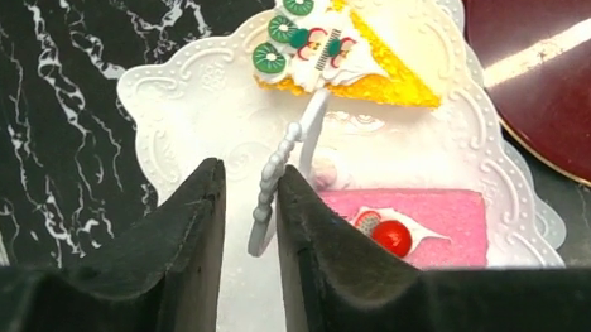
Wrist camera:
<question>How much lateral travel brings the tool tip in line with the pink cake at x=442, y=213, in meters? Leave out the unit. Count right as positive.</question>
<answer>0.069</answer>
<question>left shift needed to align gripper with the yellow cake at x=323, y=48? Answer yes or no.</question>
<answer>No</answer>
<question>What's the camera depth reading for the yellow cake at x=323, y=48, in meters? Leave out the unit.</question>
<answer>0.200</answer>
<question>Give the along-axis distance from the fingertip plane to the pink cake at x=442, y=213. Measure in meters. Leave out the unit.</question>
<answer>0.012</answer>
